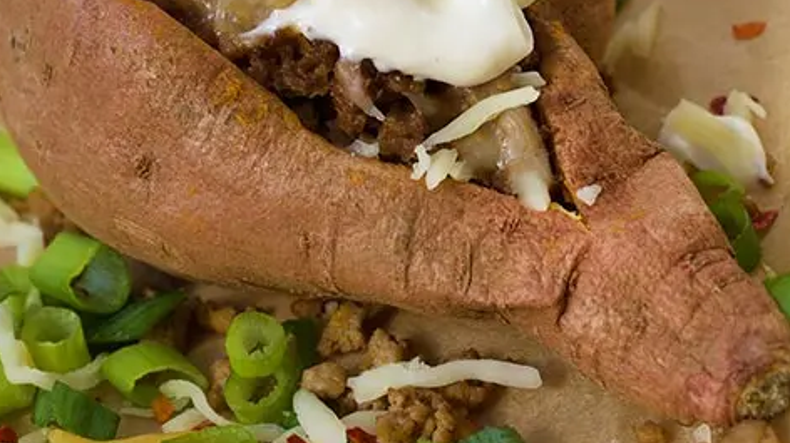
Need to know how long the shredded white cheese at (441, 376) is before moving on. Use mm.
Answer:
31
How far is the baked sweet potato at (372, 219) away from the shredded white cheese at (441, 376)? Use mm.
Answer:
29
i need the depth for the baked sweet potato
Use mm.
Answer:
397
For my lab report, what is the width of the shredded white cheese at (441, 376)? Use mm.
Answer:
4
